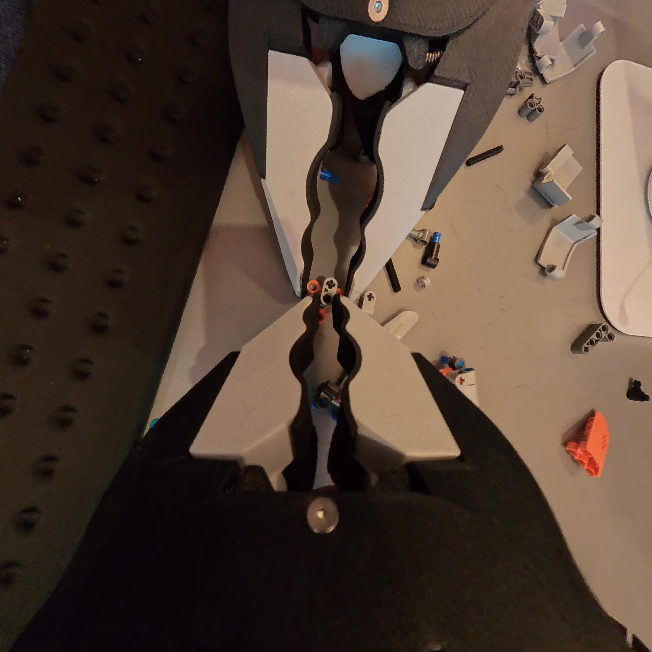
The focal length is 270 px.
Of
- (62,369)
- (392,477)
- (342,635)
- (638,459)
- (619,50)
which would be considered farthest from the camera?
(619,50)

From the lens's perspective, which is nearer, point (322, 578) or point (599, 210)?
point (322, 578)

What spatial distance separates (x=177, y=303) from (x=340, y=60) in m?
0.133

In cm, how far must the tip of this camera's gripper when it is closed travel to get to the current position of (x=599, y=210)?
23.6

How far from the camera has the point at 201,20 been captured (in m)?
0.142

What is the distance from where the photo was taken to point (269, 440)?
66mm

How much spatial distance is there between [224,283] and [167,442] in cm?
10.9

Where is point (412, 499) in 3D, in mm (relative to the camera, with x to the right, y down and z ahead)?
(16, 33, 52)

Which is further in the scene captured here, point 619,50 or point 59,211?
point 619,50

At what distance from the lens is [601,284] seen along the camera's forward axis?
208 millimetres

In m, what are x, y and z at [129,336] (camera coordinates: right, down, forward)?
(-0.093, 0.005, 0.129)

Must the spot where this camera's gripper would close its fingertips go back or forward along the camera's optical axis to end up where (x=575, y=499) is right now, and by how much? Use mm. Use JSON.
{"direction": "forward", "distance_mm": 43}

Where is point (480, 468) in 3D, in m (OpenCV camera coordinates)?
(0.034, 0.032, 0.061)

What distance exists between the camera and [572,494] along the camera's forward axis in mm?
196

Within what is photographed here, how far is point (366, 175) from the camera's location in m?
0.179

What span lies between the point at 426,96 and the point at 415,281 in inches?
4.05

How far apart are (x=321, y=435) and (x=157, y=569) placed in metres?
0.127

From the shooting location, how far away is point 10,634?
0.112 meters

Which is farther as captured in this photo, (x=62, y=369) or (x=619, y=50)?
(x=619, y=50)

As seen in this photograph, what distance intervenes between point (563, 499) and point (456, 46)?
0.885 ft

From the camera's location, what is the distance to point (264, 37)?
0.091m

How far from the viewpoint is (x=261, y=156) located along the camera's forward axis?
113 mm

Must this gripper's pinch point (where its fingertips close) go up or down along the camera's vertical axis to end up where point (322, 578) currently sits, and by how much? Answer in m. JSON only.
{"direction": "down", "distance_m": 0.054}

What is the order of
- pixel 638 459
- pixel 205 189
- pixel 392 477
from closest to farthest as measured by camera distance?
pixel 392 477 → pixel 205 189 → pixel 638 459

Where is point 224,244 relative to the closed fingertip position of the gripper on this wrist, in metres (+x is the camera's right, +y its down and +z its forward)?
(-0.059, -0.033, 0.007)

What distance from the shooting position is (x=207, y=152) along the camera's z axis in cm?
14.4

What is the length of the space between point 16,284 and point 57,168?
0.056 m
